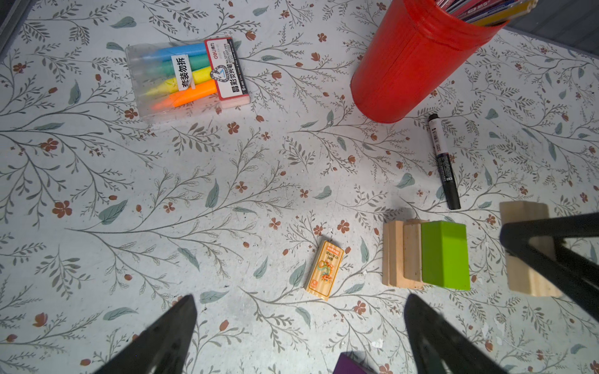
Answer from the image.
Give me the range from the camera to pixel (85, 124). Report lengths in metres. About 0.260 metres
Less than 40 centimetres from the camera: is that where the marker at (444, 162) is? Yes
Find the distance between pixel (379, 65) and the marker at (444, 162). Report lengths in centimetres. About 17.2 centimetres
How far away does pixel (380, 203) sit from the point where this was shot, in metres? About 0.305 metres
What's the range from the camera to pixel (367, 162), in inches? About 12.4 inches
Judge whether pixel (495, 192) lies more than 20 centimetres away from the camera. Yes
